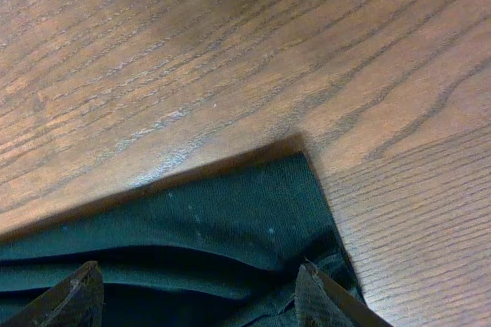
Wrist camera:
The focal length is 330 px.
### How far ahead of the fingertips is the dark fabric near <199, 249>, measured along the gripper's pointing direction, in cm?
9

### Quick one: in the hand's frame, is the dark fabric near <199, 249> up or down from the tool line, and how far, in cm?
down: 6

